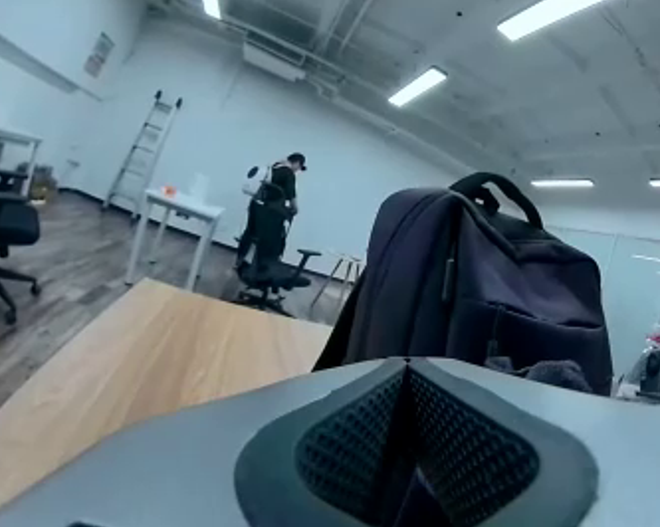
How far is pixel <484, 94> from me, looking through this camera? It's about 12.2 ft away.
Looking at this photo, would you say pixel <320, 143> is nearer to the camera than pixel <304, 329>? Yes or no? No.
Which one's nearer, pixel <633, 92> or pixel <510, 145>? Pixel <633, 92> is in front.
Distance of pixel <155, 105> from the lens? Pixel <155, 105> sits about 13.2 ft away.
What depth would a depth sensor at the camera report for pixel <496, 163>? About 16.4 ft.
